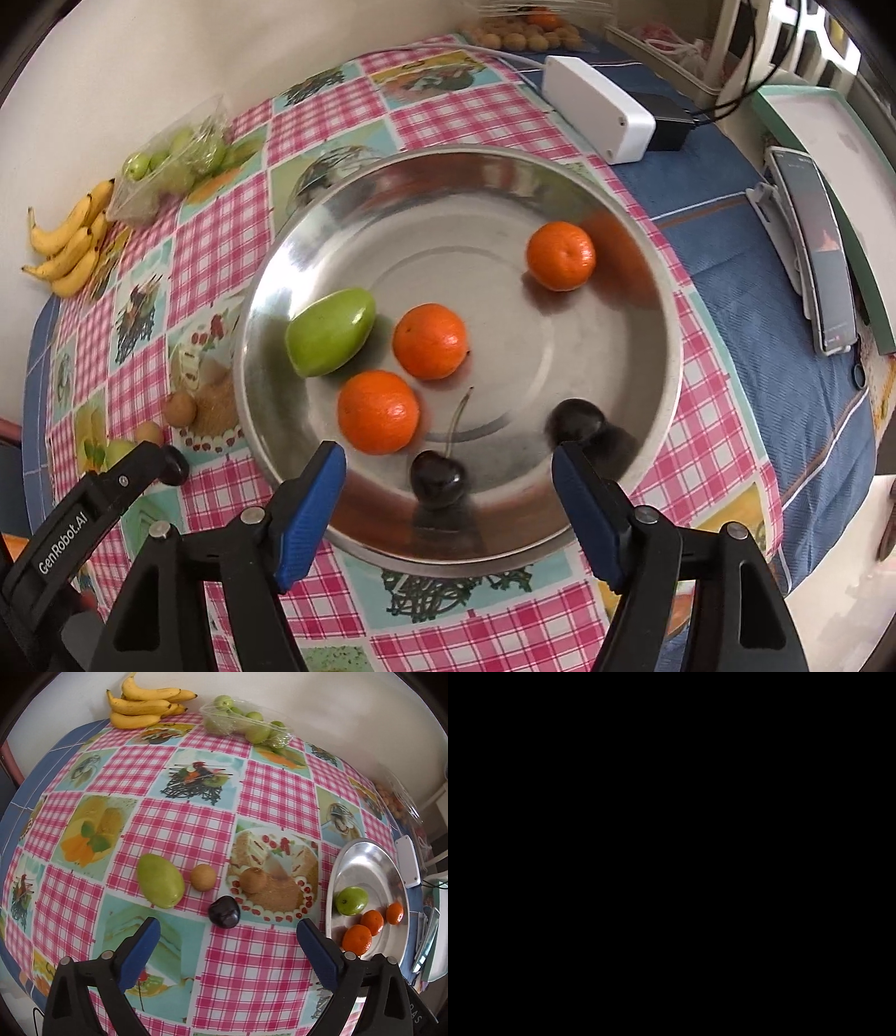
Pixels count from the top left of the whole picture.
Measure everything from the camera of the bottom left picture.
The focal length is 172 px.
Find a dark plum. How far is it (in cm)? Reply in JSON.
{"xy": [224, 915], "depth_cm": 14.2}
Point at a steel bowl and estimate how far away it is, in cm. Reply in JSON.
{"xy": [364, 851], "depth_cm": 19.5}
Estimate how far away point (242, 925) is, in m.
0.16
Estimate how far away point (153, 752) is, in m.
0.22
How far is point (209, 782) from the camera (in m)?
0.21
